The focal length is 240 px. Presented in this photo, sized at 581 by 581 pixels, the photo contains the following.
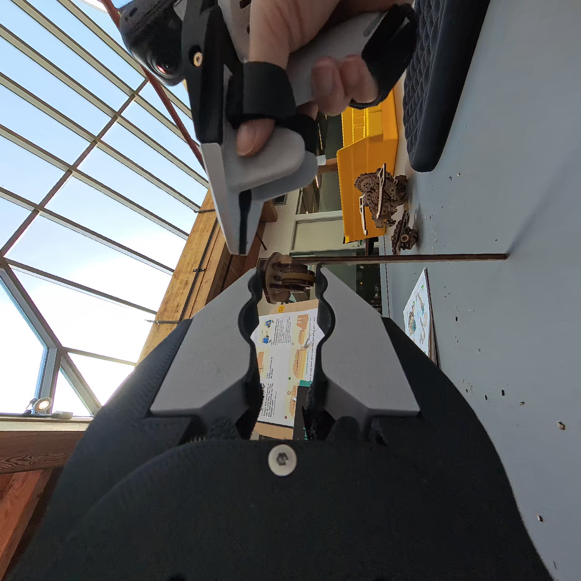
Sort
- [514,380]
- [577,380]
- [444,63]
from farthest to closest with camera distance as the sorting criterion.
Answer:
[444,63] > [514,380] > [577,380]

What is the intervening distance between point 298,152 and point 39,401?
3.334 metres

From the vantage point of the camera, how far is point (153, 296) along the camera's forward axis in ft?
13.860

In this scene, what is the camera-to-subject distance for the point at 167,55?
17.9 cm

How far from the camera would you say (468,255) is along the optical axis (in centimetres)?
12.5

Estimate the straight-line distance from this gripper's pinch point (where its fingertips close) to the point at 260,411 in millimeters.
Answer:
559

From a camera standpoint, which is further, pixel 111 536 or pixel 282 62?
pixel 282 62

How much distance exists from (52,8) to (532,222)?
7.433 meters

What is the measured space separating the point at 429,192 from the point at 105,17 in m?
7.802

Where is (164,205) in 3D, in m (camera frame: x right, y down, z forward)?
(-2.464, -1.654, 4.766)

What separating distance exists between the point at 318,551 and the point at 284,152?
0.156 meters

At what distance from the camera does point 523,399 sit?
104mm

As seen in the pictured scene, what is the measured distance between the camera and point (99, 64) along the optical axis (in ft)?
14.479

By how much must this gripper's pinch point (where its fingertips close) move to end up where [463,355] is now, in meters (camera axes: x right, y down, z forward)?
(0.117, 0.058, 0.011)

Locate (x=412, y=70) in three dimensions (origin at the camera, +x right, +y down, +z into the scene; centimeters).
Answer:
(11.1, -20.0, 22.2)

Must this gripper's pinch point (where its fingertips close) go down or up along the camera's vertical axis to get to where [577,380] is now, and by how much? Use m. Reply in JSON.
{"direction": "down", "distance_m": 0.043}

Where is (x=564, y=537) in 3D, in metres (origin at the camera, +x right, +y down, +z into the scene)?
(0.094, 0.085, 0.084)

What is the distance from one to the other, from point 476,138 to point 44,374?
4.187 meters

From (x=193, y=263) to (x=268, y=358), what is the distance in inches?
162.18

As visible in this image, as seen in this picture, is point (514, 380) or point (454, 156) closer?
point (514, 380)

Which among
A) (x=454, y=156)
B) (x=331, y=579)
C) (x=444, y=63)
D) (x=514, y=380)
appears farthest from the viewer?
(x=454, y=156)

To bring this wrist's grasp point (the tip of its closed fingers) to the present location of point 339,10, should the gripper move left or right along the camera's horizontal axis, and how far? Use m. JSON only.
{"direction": "right", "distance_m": 0.026}

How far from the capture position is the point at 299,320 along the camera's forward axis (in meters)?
0.668

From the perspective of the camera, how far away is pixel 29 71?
12.149 ft

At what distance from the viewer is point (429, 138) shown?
0.639 ft

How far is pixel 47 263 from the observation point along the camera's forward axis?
3.273m

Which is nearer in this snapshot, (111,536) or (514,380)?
(111,536)
